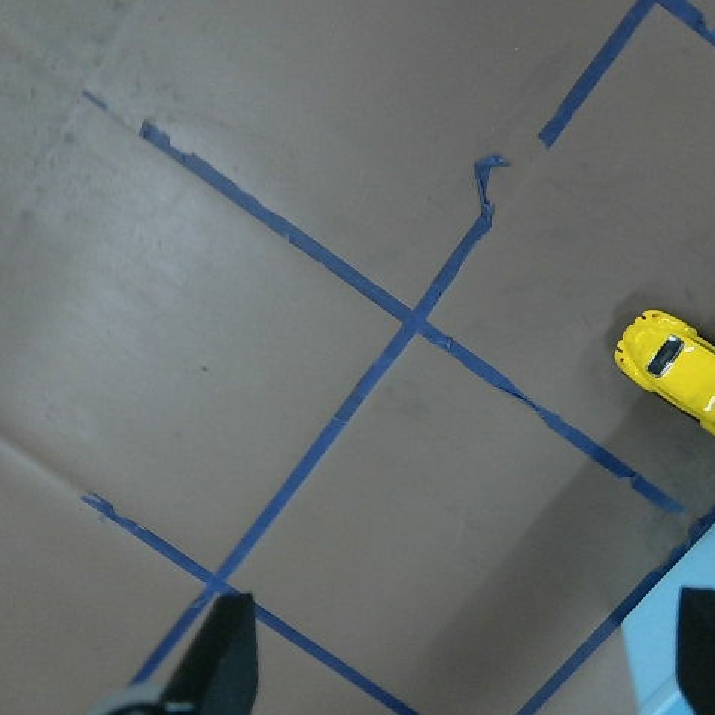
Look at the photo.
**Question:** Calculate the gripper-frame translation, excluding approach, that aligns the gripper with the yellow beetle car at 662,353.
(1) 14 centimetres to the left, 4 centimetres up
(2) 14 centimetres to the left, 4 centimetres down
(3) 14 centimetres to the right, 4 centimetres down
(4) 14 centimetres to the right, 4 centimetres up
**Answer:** 4

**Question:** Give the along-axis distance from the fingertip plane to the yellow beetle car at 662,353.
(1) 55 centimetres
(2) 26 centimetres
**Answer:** 2

